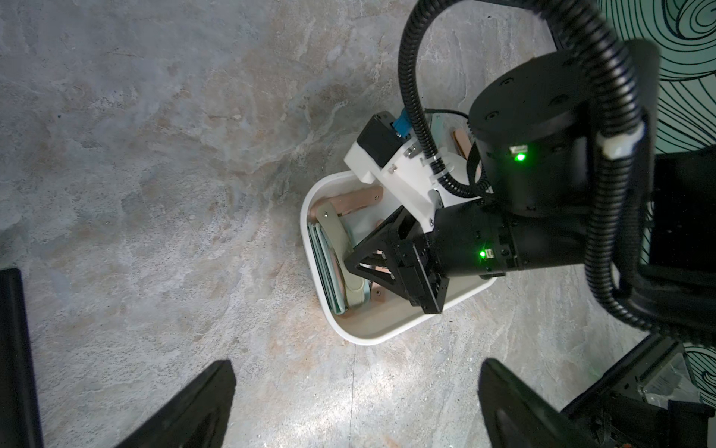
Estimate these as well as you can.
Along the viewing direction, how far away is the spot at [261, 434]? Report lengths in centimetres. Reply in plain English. From where the picture was taken, the spot at [261, 434] is about 24.9 centimetres away.
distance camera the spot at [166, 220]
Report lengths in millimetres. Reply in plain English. Looking through the camera, the spot at [166, 220] is about 254 millimetres away.
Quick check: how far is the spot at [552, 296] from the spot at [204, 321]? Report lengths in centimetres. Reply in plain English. Taking depth into account, the spot at [552, 296] and the spot at [204, 321] are 52.3 centimetres apart.
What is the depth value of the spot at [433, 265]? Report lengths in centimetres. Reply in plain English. The z-distance from the camera to the spot at [433, 265] is 20.3 centimetres.
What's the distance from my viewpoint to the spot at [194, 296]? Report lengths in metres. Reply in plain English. From the viewpoint of this photo, the spot at [194, 296] is 0.250 metres away.
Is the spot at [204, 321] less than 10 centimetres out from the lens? Nope
